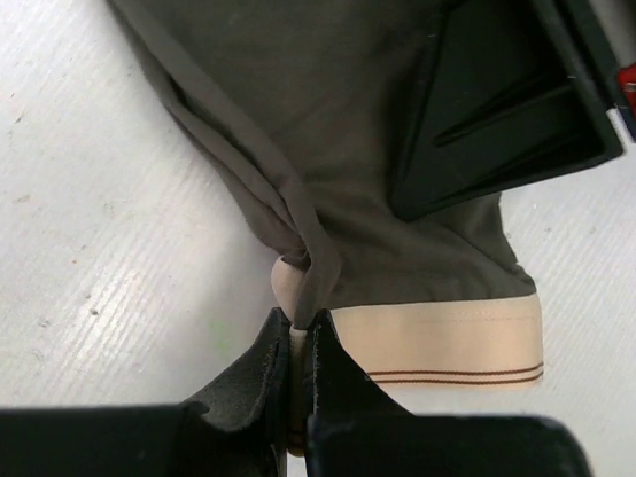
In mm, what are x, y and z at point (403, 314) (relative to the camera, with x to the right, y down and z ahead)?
(34, 30, 177)

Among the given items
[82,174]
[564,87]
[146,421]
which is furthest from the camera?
[82,174]

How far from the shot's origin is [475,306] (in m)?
0.176

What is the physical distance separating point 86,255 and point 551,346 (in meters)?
0.204

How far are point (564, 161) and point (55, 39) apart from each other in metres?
0.180

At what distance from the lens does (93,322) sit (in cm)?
17.2

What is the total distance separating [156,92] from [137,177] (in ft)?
0.109

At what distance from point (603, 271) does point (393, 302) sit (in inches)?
4.37

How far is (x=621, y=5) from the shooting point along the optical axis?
0.318ft

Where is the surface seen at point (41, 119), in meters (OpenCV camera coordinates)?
(-0.102, -0.044, 0.167)

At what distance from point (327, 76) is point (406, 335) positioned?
0.108m

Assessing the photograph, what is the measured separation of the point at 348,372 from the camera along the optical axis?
91 millimetres

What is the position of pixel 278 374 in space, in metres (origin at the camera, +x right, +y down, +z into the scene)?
(-0.008, 0.028, 0.092)

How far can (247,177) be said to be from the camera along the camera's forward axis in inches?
6.66

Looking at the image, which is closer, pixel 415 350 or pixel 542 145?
pixel 542 145

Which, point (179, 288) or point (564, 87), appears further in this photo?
point (179, 288)

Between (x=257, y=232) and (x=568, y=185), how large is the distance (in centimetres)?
14.4

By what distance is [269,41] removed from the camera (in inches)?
6.95

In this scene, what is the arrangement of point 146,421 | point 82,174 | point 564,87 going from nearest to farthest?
point 146,421, point 564,87, point 82,174

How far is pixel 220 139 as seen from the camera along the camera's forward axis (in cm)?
17.0

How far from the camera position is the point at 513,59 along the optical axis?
12.4 cm

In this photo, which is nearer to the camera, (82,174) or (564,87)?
(564,87)

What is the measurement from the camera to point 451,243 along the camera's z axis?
18.1cm
